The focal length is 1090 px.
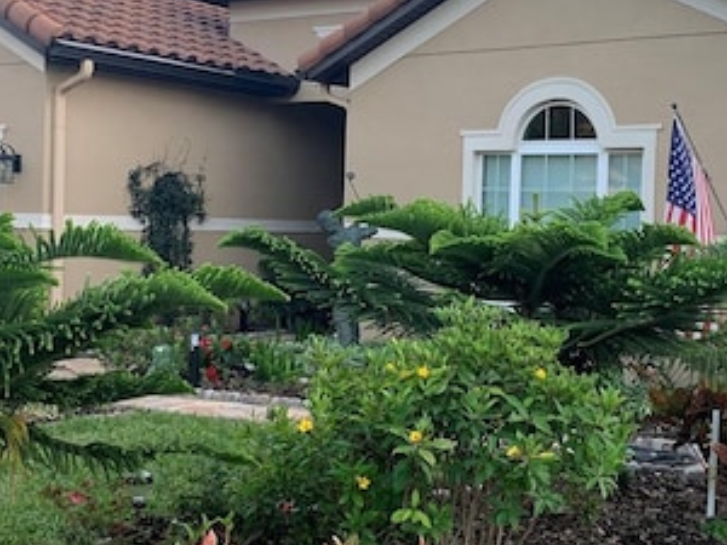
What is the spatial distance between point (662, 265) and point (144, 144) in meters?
10.1

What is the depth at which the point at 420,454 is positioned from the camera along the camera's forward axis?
3859mm

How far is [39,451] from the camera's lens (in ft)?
11.7

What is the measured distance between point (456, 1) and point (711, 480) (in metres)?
7.28

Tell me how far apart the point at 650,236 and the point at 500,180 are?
697 cm

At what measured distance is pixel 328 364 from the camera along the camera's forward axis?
14.8ft

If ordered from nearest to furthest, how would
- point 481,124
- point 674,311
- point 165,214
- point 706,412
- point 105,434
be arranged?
point 674,311 < point 706,412 < point 105,434 < point 481,124 < point 165,214

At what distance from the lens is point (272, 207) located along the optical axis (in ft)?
52.6

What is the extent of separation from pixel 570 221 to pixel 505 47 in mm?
6973

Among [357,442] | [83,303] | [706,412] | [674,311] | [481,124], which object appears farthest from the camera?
[481,124]

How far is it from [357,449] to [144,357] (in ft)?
24.4

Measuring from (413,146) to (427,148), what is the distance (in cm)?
20

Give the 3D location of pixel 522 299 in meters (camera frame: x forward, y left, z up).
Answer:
(5.56, -0.81, -0.13)

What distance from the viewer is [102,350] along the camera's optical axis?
348cm

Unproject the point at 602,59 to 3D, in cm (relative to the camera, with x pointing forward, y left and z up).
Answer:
(1118, -247, 221)

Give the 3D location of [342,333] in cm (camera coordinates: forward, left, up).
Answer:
(1114, 21, -61)

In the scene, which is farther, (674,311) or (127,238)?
(674,311)

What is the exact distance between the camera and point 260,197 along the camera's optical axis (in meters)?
15.9

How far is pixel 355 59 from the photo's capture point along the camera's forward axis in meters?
12.8

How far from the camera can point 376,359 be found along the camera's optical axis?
173 inches

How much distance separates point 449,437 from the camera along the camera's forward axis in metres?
4.12

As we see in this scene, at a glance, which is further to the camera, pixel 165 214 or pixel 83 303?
pixel 165 214

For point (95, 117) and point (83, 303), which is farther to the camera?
point (95, 117)
